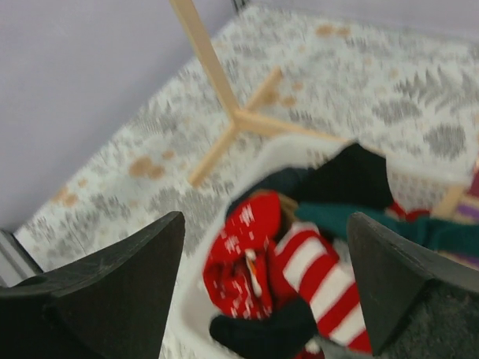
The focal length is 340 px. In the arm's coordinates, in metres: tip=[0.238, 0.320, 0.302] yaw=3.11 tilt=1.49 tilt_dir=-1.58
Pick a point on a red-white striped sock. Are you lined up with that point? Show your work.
Red-white striped sock: at (316, 277)
Where the gripper would land if it went straight down: (312, 300)
Gap right in the image ≈ 0.006 m
Gap up in the image ≈ 0.012 m
Image right, in the arm's axes = (cos(yaw), sin(yaw)) = (cos(3.11), sin(3.11)) = (-1.000, 0.032)
Image up, in the arm's axes = (-sin(yaw), cos(yaw)) = (-0.032, -1.000)
Move = gap right × image right + gap up × image up = 0.006 × (-1.000, 0.032) + 0.012 × (-0.032, -1.000) = (-0.006, -0.012) m
Goal = tip + move = (0.238, 0.320) + (-0.006, -0.012) = (0.232, 0.308) m
Distance to move = √((-0.006)² + (-0.012)²) = 0.013 m
Lined up (within 0.02 m)? 0.013 < 0.02, so yes
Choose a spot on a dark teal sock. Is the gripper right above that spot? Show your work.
Dark teal sock: at (434, 238)
Where the gripper would land if it went straight down: (312, 300)
Gap right in the image ≈ 0.100 m
Gap up in the image ≈ 0.047 m
Image right, in the arm's axes = (cos(yaw), sin(yaw)) = (cos(3.11), sin(3.11)) = (-1.000, 0.032)
Image up, in the arm's axes = (-sin(yaw), cos(yaw)) = (-0.032, -1.000)
Move = gap right × image right + gap up × image up = 0.100 × (-1.000, 0.032) + 0.047 × (-0.032, -1.000) = (-0.102, -0.044) m
Goal = tip + move = (0.238, 0.320) + (-0.102, -0.044) = (0.136, 0.276) m
Distance to move = √((-0.102)² + (-0.044)²) = 0.111 m
Lined up (within 0.02 m)? 0.111 ≥ 0.02, so no
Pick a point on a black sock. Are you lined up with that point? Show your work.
Black sock: at (347, 179)
Where the gripper would land if it went straight down: (312, 300)
Gap right in the image ≈ 0.039 m
Gap up in the image ≈ 0.135 m
Image right, in the arm's axes = (cos(yaw), sin(yaw)) = (cos(3.11), sin(3.11)) = (-1.000, 0.032)
Image up, in the arm's axes = (-sin(yaw), cos(yaw)) = (-0.032, -1.000)
Move = gap right × image right + gap up × image up = 0.039 × (-1.000, 0.032) + 0.135 × (-0.032, -1.000) = (-0.043, -0.134) m
Goal = tip + move = (0.238, 0.320) + (-0.043, -0.134) = (0.195, 0.186) m
Distance to move = √((-0.043)² + (-0.134)²) = 0.141 m
Lined up (within 0.02 m)? 0.141 ≥ 0.02, so no
